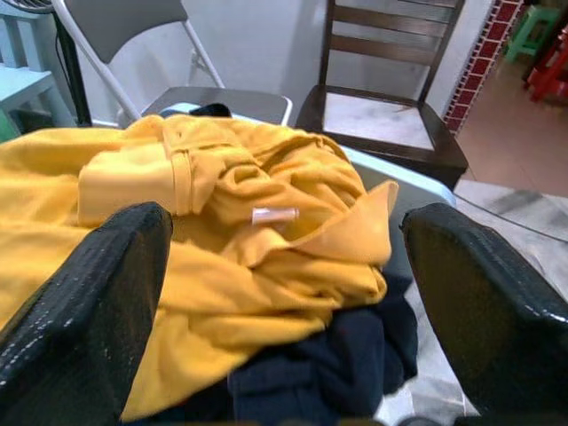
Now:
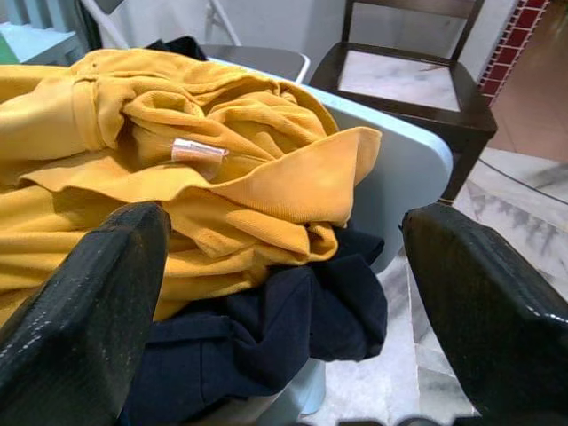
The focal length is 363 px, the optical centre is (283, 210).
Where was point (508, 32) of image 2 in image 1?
[465, 77]
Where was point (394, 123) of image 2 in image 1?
[409, 174]
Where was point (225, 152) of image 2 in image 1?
[295, 212]
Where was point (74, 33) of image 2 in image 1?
[50, 72]
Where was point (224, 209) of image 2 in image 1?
[302, 264]
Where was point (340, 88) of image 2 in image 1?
[324, 129]
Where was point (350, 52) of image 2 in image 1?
[328, 95]
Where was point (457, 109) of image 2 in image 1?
[431, 147]
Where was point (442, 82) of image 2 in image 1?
[414, 122]
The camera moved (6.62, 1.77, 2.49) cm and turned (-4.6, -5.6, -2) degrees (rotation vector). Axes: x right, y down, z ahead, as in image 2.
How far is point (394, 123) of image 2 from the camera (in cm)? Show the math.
Match in image 1: (409, 174)
Lens distortion: small
With the camera's turn undone = (409, 174) rotated by (4.6, 5.6, 2) degrees = (454, 147)
Parallax in x = 454 - 394 = 60 px
Pixels from centre = 454 - 283 = 171 px
Depth = (focal length * move right - pixels from centre * move ahead) / parallax = (363 * 6.62 - 171 * 2.49) / 60 = (2403.06 - 425.79) / 60 = 1977.27 / 60 = 33.0 cm
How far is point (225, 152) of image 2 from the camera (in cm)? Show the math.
Match in image 1: (295, 212)
Lens distortion: small
With the camera's turn undone = (295, 212) rotated by (4.6, 5.6, 2) degrees = (331, 184)
Parallax in x = 331 - 225 = 106 px
Pixels from centre = 331 - 283 = 48 px
Depth = (focal length * move right - pixels from centre * move ahead) / parallax = (363 * 6.62 - 48 * 2.49) / 106 = (2403.06 - 119.52) / 106 = 2283.54 / 106 = 21.5 cm
